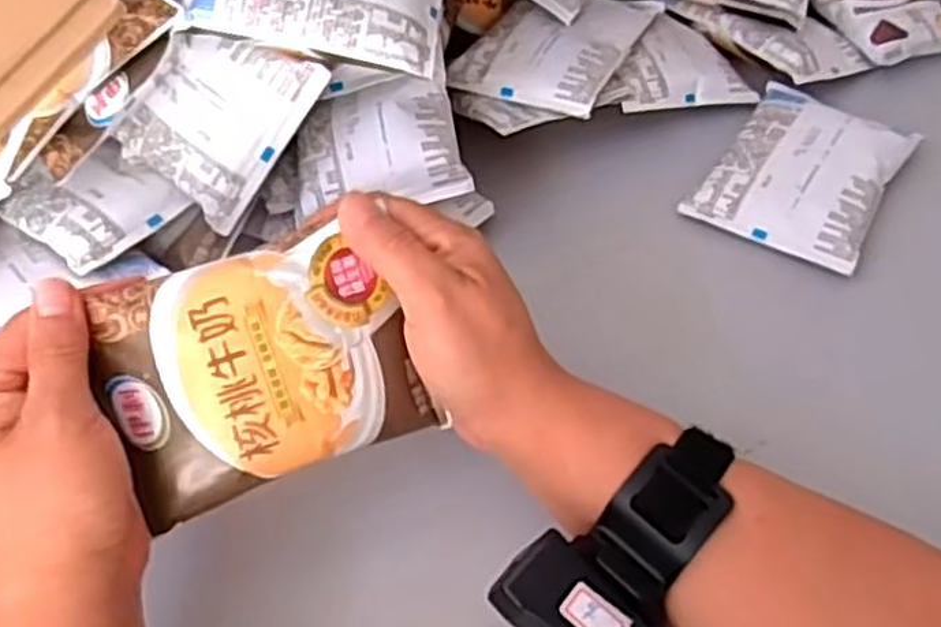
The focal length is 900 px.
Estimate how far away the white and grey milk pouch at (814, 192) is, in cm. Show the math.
Edges: (678, 205), (854, 273)
Physical span ≈ 11.2 cm
Apparent span = √((854 − 678)² + (273 − 205)²) = 189 px
Distance = focal length × physical span / apparent span = 900 × 11.2 / 189 = 53.3 cm
